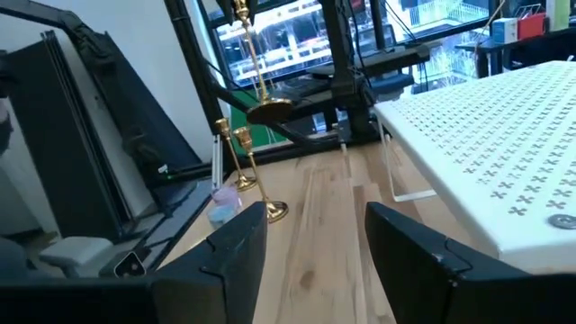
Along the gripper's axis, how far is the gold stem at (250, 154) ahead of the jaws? 360 millimeters
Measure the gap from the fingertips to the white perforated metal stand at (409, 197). 386 millimeters
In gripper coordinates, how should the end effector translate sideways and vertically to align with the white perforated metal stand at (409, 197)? 168 millimeters to the right and 155 millimeters down
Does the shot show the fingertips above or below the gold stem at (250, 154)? below
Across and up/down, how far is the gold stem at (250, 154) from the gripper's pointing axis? 82 millimeters to the left and 101 millimeters down
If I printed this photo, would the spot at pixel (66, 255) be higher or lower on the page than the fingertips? lower
